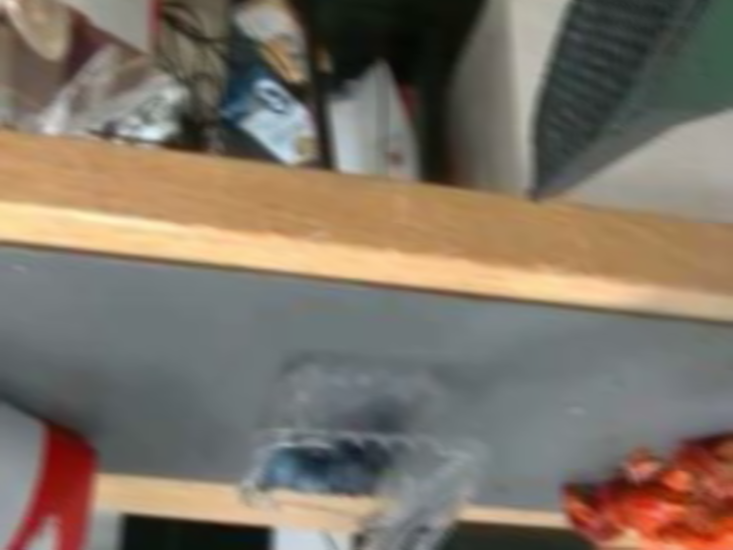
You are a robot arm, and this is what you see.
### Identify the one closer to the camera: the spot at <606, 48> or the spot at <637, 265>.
Between the spot at <637, 265> and the spot at <606, 48>, the nearer to the camera turns out to be the spot at <606, 48>.

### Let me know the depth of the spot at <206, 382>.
The distance between the camera and the spot at <206, 382> comes out to 14.9 inches.

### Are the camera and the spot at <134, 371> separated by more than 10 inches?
yes

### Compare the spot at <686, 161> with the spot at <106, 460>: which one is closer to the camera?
In the comparison between the spot at <686, 161> and the spot at <106, 460>, the closer to the camera is the spot at <106, 460>.

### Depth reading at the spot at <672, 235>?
Judging by eye, the spot at <672, 235> is 11.0 inches from the camera.

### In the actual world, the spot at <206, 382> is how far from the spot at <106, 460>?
Going straight from the spot at <206, 382> to the spot at <106, 460> covers 9.3 inches.

